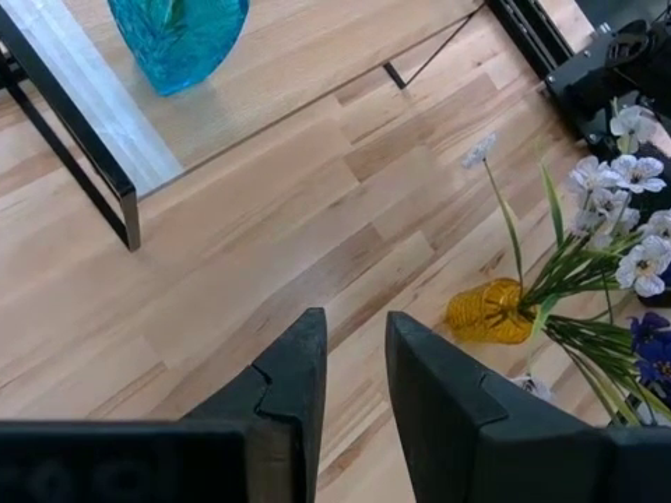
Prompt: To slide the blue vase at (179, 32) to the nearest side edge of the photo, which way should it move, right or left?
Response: left

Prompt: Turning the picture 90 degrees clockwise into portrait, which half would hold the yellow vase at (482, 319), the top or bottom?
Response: bottom

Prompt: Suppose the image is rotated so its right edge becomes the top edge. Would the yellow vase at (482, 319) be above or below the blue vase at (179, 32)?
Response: above

